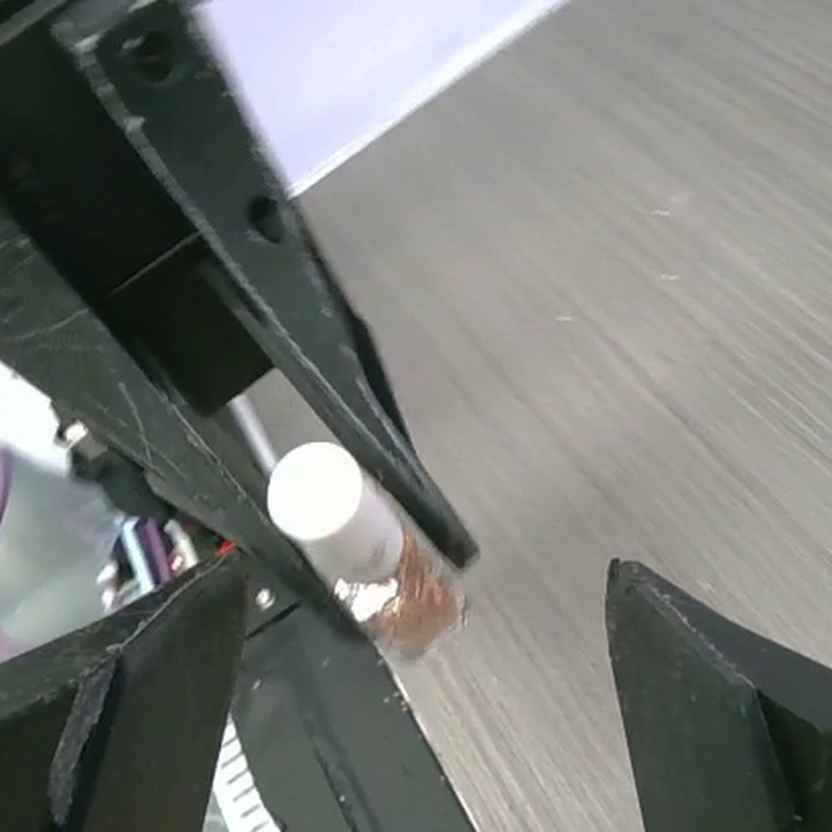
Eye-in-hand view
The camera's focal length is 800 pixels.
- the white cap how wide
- 0.6 inches
